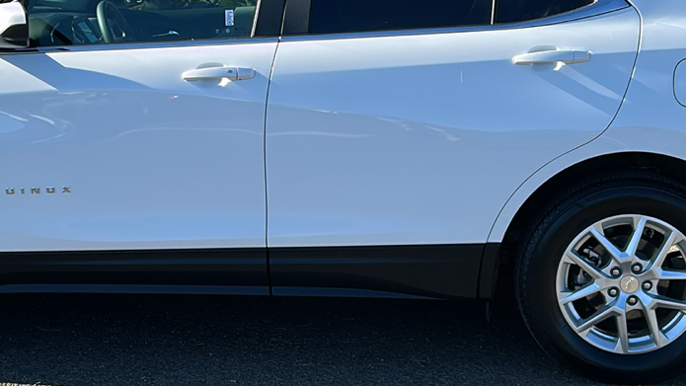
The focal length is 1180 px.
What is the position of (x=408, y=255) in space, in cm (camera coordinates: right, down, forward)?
(23, 22, 429)

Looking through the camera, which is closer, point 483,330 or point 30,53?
point 30,53

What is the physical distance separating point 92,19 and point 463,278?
5.52 feet

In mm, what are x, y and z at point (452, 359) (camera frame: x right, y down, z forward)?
(426, 651, 4651)

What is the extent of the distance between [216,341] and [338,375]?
24.3 inches

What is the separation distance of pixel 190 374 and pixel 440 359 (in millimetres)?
977

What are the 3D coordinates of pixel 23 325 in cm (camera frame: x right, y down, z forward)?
(-137, 57, 499)

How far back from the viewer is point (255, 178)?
13.8ft

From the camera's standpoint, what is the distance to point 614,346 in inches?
171

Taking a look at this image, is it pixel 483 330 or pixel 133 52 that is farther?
pixel 483 330

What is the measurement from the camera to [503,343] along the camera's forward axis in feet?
15.9

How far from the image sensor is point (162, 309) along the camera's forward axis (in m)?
5.22

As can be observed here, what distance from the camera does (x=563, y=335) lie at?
14.2 ft

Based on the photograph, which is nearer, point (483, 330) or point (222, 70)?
point (222, 70)

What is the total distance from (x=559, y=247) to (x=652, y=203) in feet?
1.18

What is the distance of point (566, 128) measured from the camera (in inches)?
164

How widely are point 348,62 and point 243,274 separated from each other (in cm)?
87

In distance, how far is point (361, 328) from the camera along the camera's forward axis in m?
5.03

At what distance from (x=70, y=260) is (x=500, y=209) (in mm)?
1587

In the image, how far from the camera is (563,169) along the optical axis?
4235 millimetres

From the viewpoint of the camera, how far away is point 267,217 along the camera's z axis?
14.0 feet
